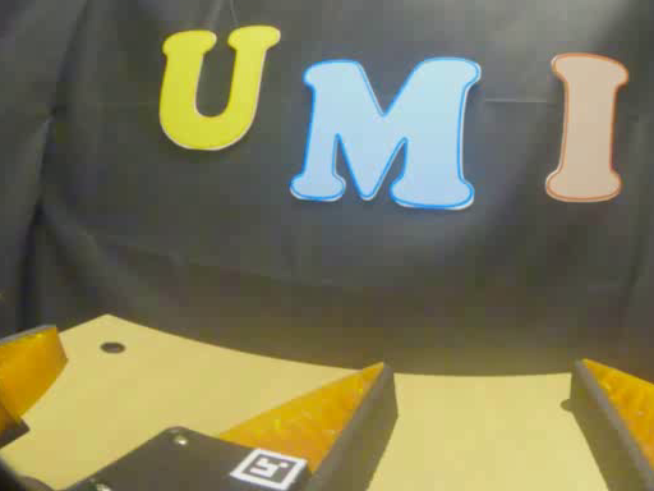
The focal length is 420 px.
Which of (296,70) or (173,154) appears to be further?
(173,154)

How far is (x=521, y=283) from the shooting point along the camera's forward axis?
68.4cm

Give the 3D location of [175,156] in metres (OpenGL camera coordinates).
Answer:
(-0.378, 0.214, -0.930)

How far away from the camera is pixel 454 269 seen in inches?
28.53

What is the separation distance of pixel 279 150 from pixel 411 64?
33.0cm

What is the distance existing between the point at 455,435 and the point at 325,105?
2.265ft

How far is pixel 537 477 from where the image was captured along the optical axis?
1.166ft

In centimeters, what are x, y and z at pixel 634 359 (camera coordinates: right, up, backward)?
(54.9, -28.0, -60.2)

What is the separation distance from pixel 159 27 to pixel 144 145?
1.216 ft

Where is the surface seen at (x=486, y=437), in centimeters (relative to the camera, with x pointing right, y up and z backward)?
(17.7, -29.4, -46.1)

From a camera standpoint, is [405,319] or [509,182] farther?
[405,319]

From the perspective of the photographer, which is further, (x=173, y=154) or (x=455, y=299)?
(x=173, y=154)

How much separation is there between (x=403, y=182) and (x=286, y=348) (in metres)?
0.47

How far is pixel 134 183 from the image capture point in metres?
0.98

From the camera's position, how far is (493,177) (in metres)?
0.67

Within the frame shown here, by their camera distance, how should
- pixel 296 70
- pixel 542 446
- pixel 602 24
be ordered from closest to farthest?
pixel 542 446 → pixel 602 24 → pixel 296 70

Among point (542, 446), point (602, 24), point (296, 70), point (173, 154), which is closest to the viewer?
point (542, 446)

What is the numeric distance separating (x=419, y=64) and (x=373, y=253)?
16.54 inches

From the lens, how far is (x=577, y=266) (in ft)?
2.10

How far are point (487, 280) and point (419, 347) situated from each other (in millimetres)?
202

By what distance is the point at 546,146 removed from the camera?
0.63 metres

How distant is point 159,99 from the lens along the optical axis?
940mm

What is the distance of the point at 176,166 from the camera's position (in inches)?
36.61
